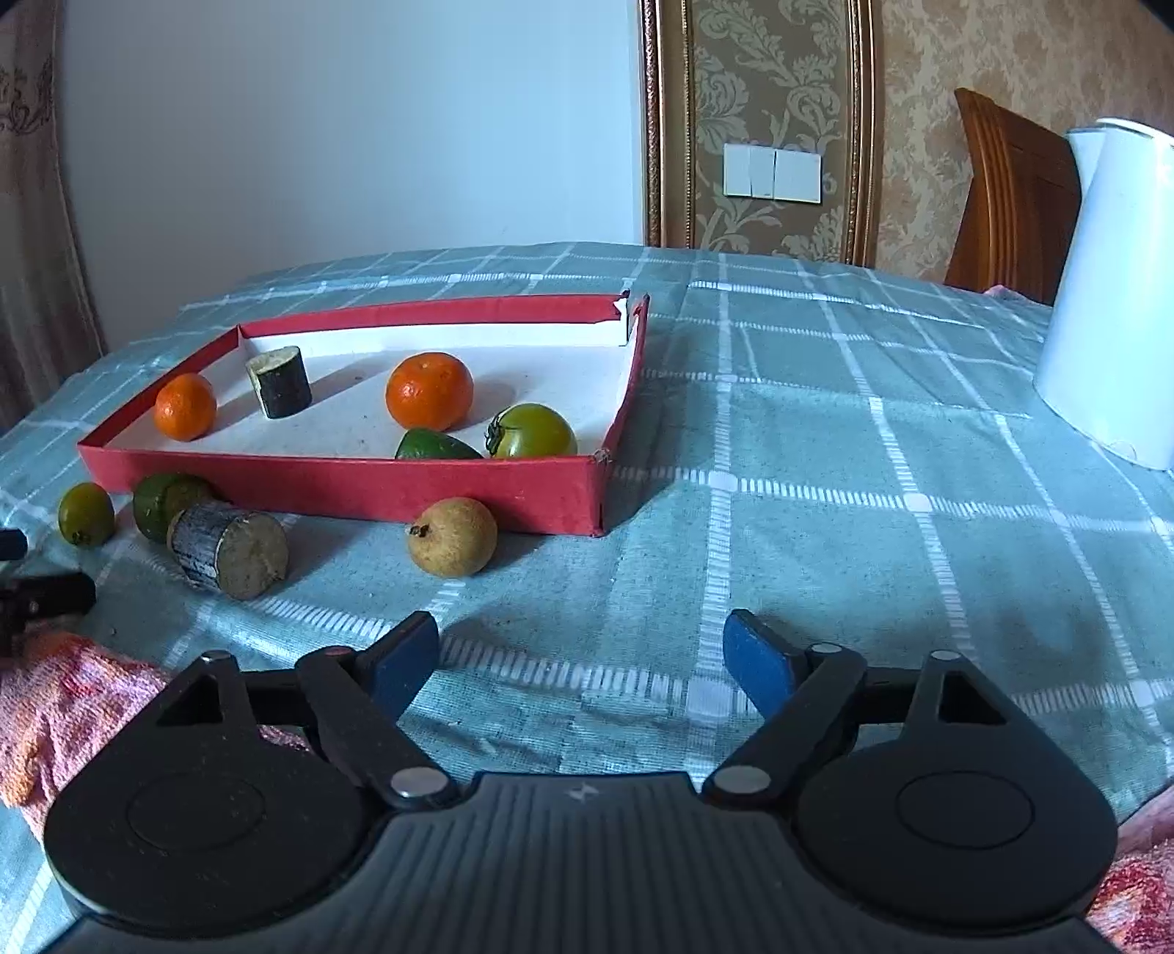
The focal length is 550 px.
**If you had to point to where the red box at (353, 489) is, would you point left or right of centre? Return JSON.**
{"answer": "left"}

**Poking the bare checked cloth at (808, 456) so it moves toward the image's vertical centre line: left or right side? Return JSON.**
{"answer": "right"}

